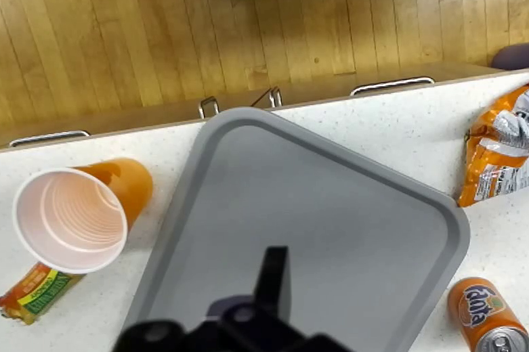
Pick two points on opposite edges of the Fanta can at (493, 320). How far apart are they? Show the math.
True size ≈ 5.3 cm
Edges: (466, 340), (510, 309)
Size in the image = √((510 - 466)² + (340 - 309)²) = 54 px
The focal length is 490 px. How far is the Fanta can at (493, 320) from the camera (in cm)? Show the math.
Distance from the camera = focal length × true size / size in the image = 490 × 5.3 / 54 = 48.1 cm
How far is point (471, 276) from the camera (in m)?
0.556
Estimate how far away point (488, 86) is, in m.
0.490
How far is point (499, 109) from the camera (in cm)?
47.2
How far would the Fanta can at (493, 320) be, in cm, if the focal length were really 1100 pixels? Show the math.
Distance from the camera = focal length × true size / size in the image = 1100 × 5.3 / 54 = 108.0 cm
